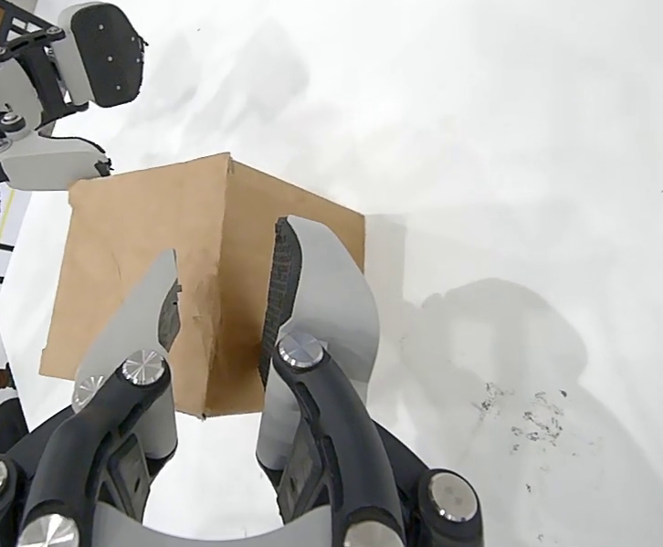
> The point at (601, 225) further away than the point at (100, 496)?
yes
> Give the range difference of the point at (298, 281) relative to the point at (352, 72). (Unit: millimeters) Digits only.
-109
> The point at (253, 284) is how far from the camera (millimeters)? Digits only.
121
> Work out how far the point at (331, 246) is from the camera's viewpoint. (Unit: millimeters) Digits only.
110
